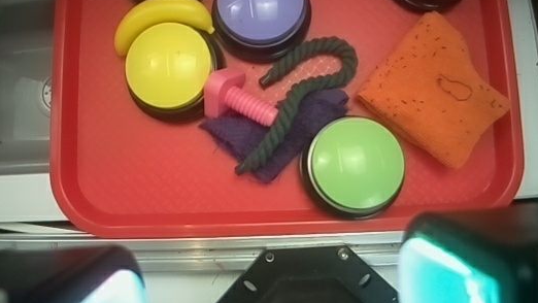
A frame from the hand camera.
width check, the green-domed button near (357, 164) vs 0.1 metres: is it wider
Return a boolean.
false
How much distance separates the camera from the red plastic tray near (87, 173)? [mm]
306 millimetres
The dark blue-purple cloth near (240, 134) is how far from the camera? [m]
0.295 metres
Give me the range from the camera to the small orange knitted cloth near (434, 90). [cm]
28.1 centimetres
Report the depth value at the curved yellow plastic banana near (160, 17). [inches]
11.2 inches
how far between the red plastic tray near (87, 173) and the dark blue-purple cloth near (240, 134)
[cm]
14.8 centimetres
